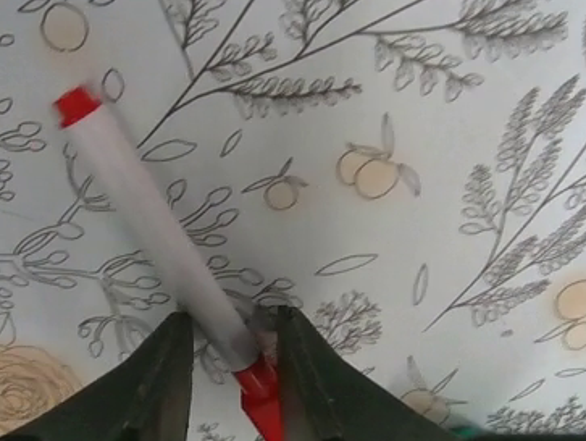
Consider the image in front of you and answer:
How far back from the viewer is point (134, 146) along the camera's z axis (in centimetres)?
13.0

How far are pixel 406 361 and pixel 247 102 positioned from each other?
7.7 cm

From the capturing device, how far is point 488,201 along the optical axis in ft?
0.464

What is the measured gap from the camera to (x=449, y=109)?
0.131 m

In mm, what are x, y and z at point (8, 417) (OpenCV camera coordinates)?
(-75, 52, 161)

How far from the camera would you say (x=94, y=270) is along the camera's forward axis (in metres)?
0.143

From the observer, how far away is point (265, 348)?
0.507ft

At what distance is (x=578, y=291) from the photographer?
0.505ft

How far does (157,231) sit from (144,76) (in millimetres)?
33

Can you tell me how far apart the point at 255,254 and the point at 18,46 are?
0.215ft

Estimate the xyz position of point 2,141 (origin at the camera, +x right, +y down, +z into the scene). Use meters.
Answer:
(-0.060, -0.016, 0.127)

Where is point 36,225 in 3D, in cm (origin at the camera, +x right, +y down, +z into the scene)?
(-5.7, 0.1, 13.6)

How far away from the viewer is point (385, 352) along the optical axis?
0.520ft

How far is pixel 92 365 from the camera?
15.5cm

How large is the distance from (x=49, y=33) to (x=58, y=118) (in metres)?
0.017

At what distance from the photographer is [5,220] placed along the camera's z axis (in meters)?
0.135

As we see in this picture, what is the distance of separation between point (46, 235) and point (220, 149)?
0.044 metres

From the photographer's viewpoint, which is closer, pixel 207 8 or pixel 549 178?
pixel 207 8

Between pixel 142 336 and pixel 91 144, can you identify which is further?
pixel 142 336
